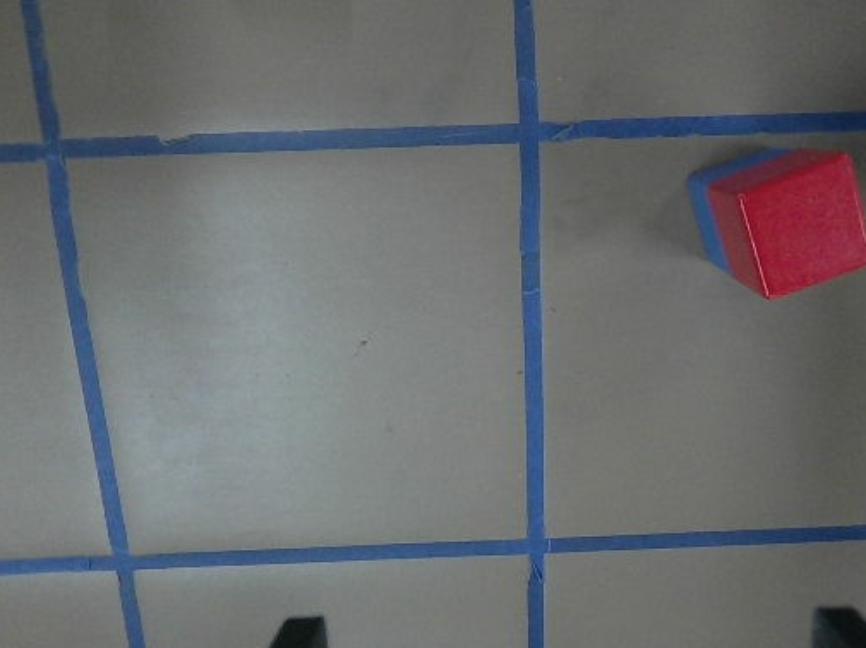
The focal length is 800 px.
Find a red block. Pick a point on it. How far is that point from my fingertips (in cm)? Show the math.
Where the fingertips would meet: at (564, 629), depth ≈ 16.0 cm
Red block: at (789, 215), depth ≈ 33.3 cm
Forward = object depth − fingertip depth = 33.3 − 16.0 = 17.3 cm
Right of the fingertips ≈ 10.7 cm
Down from the fingertips ≈ -11.1 cm
Distance = √(forward² + right² + down²) = √(17.3² + 10.7² + (-11.1)²) = 23.2 cm
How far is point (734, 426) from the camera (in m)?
0.461
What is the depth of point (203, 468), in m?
0.459
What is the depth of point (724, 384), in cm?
45.4
